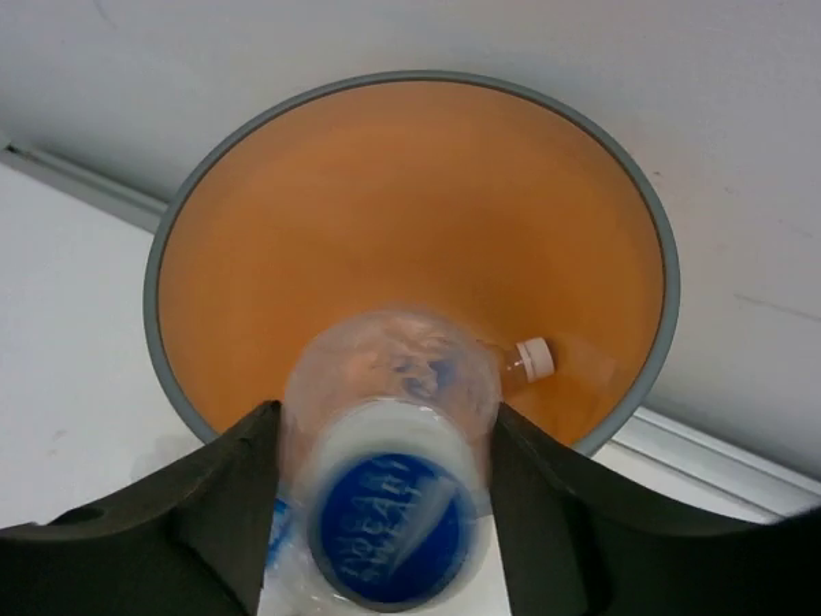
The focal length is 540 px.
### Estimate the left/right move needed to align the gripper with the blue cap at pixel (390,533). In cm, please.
0.2 to the right

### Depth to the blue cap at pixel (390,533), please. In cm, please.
12.2

